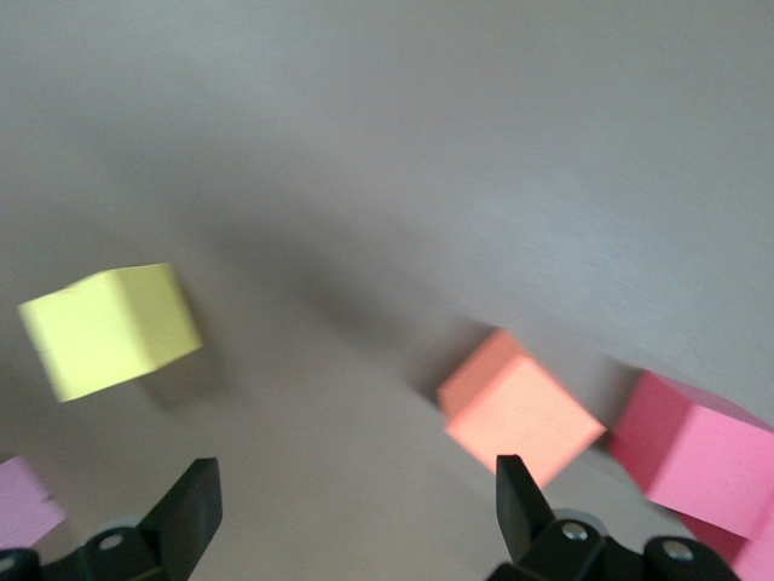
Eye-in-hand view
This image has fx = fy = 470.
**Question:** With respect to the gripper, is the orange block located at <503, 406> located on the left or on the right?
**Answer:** right

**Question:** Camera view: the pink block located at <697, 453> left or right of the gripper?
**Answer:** Right for the pink block located at <697, 453>.

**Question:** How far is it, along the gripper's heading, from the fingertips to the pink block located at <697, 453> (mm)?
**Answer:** Roughly 72 millimeters ahead of the tips.

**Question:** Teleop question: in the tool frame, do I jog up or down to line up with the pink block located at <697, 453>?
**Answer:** Move down.

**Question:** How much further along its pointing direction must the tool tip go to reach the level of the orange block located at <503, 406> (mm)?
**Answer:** About 78 millimeters along the axis.

